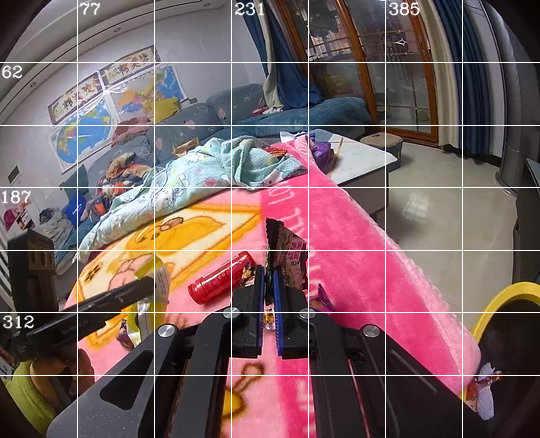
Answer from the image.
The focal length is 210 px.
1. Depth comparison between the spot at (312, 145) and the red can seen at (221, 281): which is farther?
The spot at (312, 145)
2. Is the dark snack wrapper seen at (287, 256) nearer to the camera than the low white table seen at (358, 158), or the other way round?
The dark snack wrapper
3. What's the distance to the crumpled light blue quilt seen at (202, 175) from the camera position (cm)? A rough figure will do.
52cm
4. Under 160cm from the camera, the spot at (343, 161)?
Yes
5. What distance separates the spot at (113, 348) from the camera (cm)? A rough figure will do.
21cm
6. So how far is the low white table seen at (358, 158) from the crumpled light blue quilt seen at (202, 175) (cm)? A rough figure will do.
59cm
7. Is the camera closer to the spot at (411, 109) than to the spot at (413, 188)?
No
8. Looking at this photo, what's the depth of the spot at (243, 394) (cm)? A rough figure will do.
14cm
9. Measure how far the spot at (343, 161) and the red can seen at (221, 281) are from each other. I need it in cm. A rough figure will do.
70cm
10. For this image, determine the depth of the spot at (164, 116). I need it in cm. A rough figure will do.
221cm
